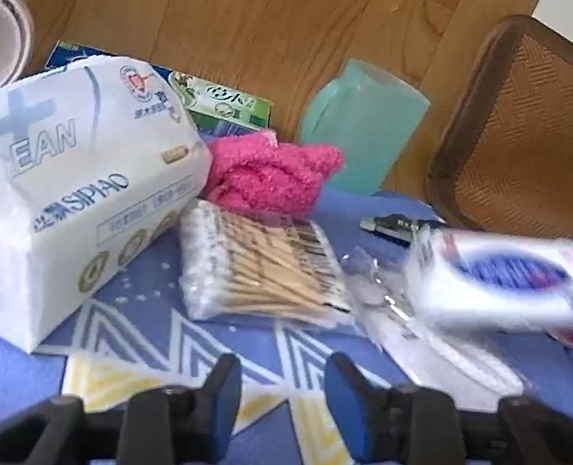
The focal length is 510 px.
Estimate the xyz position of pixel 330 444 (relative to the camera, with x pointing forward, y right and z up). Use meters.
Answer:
(0.167, 0.015, -0.075)

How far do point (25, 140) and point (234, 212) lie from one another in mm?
109

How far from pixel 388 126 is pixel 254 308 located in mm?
259

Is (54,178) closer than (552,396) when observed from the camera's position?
Yes

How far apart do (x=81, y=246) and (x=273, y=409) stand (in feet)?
0.29

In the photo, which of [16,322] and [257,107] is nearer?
[16,322]

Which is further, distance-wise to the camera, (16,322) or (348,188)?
(348,188)

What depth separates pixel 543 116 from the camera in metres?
0.50

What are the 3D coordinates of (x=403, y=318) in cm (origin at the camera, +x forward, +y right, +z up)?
(24.4, 5.8, -4.2)

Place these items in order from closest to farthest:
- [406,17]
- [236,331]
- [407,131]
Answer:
[236,331]
[407,131]
[406,17]

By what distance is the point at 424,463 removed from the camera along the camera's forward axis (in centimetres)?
7.1

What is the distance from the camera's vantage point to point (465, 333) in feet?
0.82

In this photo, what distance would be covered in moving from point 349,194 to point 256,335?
0.770 ft

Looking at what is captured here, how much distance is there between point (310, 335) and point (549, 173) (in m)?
0.44

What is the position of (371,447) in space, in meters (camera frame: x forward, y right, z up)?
(0.098, 0.018, -0.045)

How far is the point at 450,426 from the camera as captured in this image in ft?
0.27

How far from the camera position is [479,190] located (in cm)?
52.5

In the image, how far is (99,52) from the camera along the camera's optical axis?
0.40 metres

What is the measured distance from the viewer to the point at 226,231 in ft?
0.72

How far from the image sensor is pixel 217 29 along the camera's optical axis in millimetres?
445

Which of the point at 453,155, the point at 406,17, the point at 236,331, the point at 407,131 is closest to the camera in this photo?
the point at 236,331

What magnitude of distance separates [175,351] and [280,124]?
34.0 cm

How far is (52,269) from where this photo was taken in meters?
0.14
